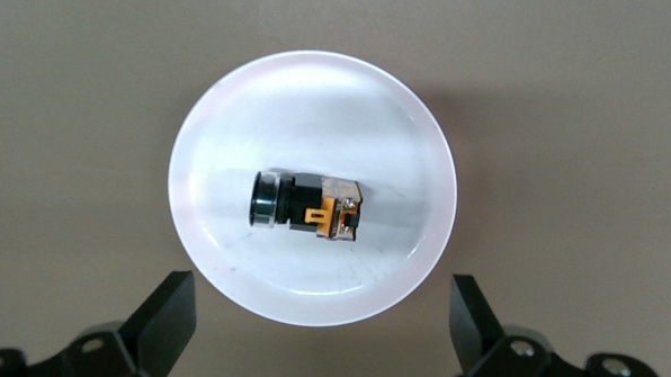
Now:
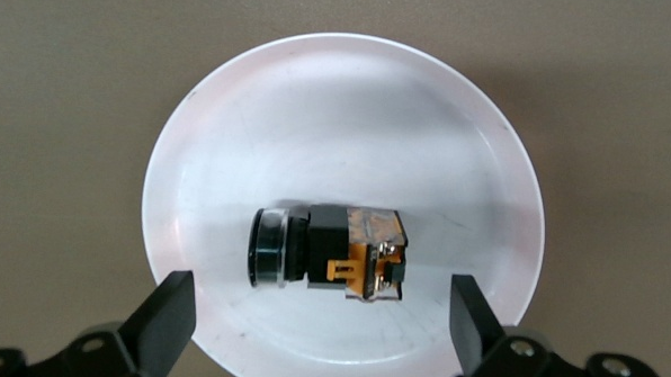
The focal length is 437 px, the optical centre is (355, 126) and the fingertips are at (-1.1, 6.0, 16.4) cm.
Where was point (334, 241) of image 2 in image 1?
[312, 196]
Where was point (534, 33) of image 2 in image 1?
[463, 63]
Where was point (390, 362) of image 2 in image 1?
[342, 294]
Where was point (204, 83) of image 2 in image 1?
[226, 79]
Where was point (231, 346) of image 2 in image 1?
[224, 275]
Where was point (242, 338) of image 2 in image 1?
[233, 271]
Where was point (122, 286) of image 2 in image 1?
[146, 226]
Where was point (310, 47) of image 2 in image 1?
[305, 60]
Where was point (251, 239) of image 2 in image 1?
[253, 190]
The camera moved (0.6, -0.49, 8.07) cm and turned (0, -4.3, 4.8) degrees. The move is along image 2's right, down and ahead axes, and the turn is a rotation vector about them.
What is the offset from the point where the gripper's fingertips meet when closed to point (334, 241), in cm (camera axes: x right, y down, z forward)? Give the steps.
Same point in image 1: (312, 196)
Lens distortion: small
With the camera's turn undone = (312, 196) rotated by (0, 4.3, -4.8) degrees = (351, 198)
Shift in y = 198 - 241 = -43 px
Pixels from centre = 198 - 126 = 72 px
Depth = (focal length * move down - pixels from centre * move ahead) / shift = (437 * (-0.49) - 72 * 8.07) / (-43) = (-214.13 - 581.04) / (-43) = -795.17 / (-43) = 18.5 cm
Right of the camera = (x - centre x) * depth / focal length = (334 - 355) * 18.5 / 437 = -0.9 cm
Down from the camera = (y - centre y) * depth / focal length = (241 - 126) * 18.5 / 437 = 4.9 cm
Offset = (right, down, depth) - fingertips = (-0.9, 4.9, 18.5) - (-1.1, 6.0, 16.4) = (0.2, -1.1, 2.1) cm
Between the fingers? no
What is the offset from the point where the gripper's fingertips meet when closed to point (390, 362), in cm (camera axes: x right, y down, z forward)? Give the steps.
Same point in image 1: (342, 294)
Lens distortion: small
With the camera's turn undone = (342, 294) rotated by (0, 4.3, -4.8) degrees = (389, 293)
Shift in y = 293 - 362 = -69 px
Pixels from centre = 293 - 126 = 167 px
Depth = (focal length * move down - pixels from centre * move ahead) / shift = (437 * (-0.49) - 167 * 8.07) / (-69) = (-214.13 - 1347.69) / (-69) = -1561.82 / (-69) = 22.6 cm
Right of the camera = (x - centre x) * depth / focal length = (390 - 355) * 22.6 / 437 = 1.8 cm
Down from the camera = (y - centre y) * depth / focal length = (362 - 126) * 22.6 / 437 = 12.2 cm
Offset = (right, down, depth) - fingertips = (1.8, 12.2, 22.6) - (-1.1, 6.0, 16.4) = (2.9, 6.2, 6.2) cm
Between the fingers? no
